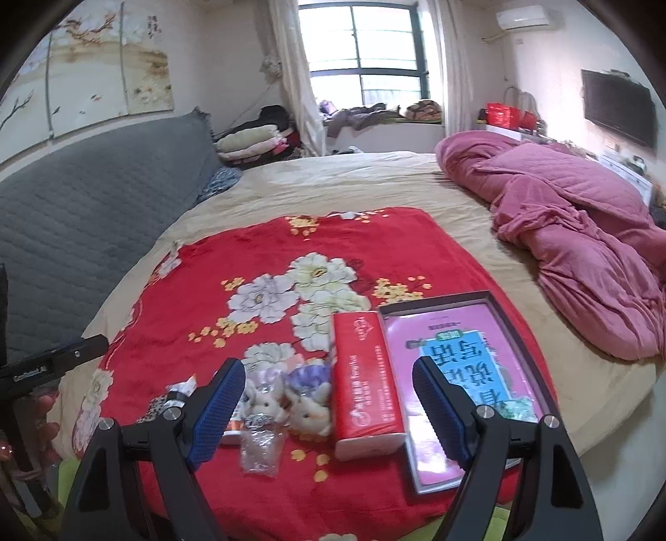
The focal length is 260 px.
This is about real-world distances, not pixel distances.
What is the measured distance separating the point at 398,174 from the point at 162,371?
125.2 cm

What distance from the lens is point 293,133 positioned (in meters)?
2.131

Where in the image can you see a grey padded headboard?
[83, 196]

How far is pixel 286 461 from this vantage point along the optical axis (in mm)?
263

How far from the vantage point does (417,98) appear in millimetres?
2677

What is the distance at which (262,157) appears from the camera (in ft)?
5.638

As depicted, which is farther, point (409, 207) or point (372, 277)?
point (409, 207)

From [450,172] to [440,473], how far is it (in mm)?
1095

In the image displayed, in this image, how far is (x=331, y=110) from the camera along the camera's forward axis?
8.447ft

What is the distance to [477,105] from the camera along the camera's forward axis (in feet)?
6.907

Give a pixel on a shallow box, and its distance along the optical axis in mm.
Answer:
[454,300], 423 mm

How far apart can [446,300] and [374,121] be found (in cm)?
275.5

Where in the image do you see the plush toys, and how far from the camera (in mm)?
(291, 400), 300 mm

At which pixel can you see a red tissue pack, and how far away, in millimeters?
(366, 383), 263 millimeters

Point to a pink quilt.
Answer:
[583, 233]

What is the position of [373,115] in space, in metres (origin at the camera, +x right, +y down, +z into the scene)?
(0.482, -1.963, 2.338)

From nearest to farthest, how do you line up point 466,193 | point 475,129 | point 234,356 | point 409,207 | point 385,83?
point 234,356 < point 409,207 < point 466,193 < point 475,129 < point 385,83

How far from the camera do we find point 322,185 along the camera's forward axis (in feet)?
3.636

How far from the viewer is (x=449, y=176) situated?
0.976m

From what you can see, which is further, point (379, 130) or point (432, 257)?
point (379, 130)

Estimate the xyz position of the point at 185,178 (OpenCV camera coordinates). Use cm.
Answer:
(-82.1, -63.9, 118.2)

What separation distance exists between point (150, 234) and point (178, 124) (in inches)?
34.61

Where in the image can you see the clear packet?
(260, 450)
